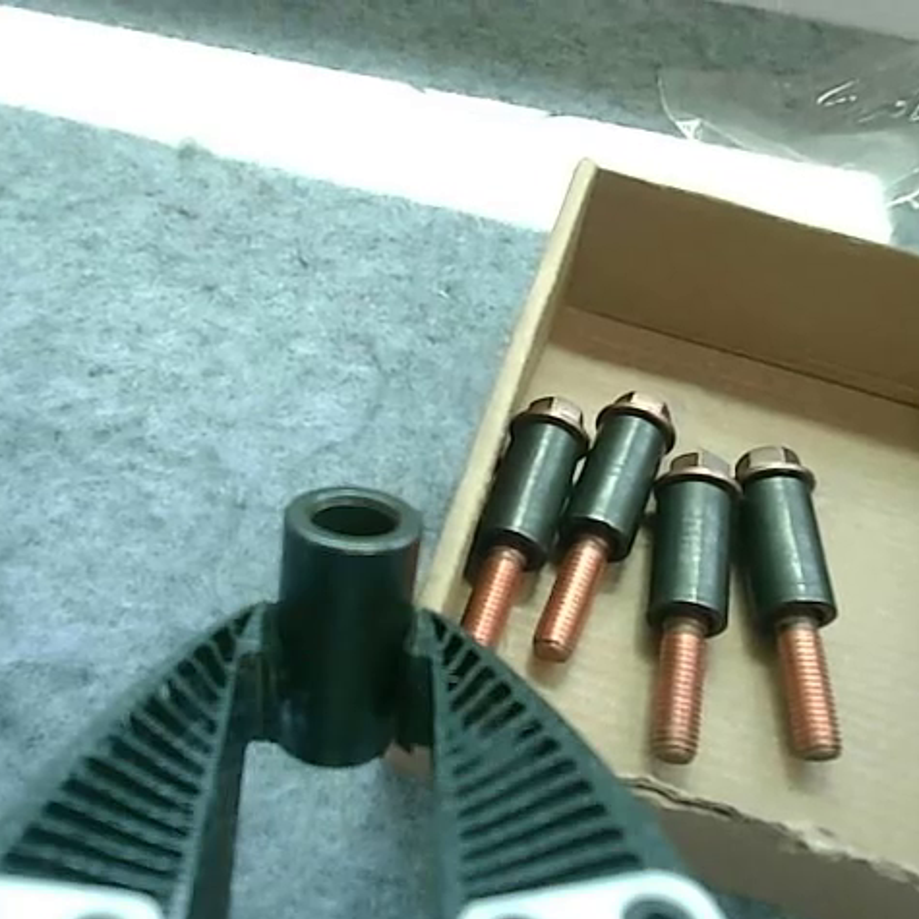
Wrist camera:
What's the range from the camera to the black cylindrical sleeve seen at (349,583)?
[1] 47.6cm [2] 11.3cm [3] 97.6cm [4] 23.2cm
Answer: 2
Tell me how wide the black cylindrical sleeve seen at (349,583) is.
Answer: 1.8cm
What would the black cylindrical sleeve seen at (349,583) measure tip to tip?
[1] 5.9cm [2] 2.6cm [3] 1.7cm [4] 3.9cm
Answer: 4
